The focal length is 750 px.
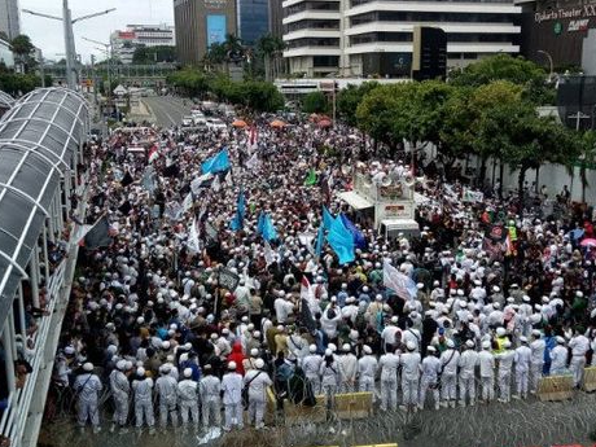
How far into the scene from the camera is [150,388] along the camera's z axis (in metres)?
11.3

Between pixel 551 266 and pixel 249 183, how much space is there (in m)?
13.9

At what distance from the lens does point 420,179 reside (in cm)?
3014

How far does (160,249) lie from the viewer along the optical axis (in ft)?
60.0

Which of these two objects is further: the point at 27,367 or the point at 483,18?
the point at 483,18

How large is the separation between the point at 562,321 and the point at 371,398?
485cm

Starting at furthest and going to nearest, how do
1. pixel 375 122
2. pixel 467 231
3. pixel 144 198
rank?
pixel 375 122
pixel 144 198
pixel 467 231

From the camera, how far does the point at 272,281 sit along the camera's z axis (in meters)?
15.7

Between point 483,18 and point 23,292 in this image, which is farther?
point 483,18

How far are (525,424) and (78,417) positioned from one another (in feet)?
22.1

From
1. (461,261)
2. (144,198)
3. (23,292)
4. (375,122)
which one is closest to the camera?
(23,292)

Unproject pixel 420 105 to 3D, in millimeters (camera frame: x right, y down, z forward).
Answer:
(5980, -5750, 36686)

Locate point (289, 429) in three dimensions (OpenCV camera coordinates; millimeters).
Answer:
(-126, 3115, 11342)

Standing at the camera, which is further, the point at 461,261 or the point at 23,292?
the point at 461,261

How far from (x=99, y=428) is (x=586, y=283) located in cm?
1100

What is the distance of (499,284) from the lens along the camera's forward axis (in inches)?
650

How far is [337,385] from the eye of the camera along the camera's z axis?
1206 centimetres

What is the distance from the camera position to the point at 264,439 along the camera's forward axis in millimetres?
11204

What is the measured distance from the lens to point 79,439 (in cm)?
1102

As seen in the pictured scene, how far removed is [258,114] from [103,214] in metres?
51.2

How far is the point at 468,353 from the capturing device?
39.6 feet

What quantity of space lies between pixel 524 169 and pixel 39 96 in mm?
17319

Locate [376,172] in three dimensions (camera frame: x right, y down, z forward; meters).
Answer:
(2.39, -1.54, 22.89)
